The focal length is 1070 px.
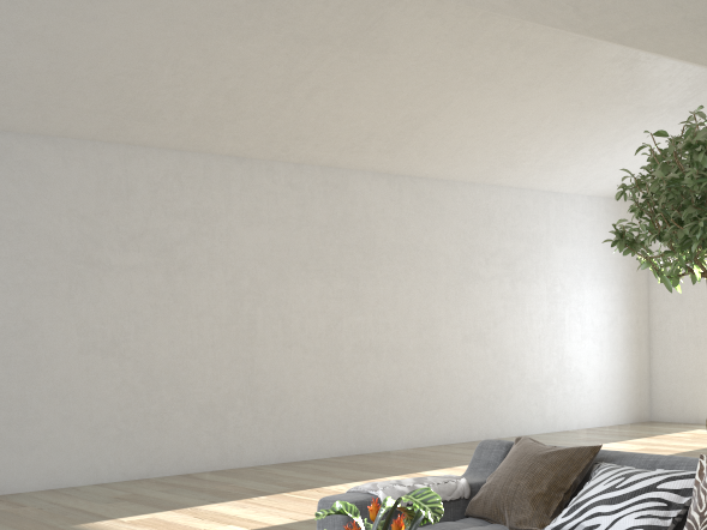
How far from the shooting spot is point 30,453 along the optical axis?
8677 millimetres

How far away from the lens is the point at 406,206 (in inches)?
430

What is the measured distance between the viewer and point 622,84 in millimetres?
10106

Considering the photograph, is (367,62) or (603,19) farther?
(367,62)

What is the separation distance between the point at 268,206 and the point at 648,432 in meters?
4.91

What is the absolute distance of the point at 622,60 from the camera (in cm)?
967

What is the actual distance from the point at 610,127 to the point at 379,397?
12.0ft

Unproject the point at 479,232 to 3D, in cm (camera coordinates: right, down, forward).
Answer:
(135, -36, 1147)

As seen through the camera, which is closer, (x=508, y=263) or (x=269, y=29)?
(x=269, y=29)

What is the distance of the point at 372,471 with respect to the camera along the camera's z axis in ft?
29.5

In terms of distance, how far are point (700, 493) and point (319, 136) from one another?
7.06 metres

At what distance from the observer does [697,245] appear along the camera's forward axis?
396 cm

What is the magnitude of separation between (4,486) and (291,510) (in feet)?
8.58

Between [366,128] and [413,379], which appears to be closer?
[366,128]

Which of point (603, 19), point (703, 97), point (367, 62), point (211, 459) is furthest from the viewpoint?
point (703, 97)

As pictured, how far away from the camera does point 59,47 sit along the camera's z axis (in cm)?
793

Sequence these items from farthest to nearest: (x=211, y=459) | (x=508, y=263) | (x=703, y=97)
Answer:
(x=508, y=263) > (x=703, y=97) > (x=211, y=459)

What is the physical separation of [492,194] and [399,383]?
2392mm

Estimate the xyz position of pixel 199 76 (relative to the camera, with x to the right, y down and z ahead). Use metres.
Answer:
(-1.14, -1.43, 8.59)

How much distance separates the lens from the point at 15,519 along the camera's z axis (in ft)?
23.9

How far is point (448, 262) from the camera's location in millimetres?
11190

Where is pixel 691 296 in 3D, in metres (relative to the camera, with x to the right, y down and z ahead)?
(4.07, 0.36, 12.48)

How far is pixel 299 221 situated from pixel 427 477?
6.11 metres
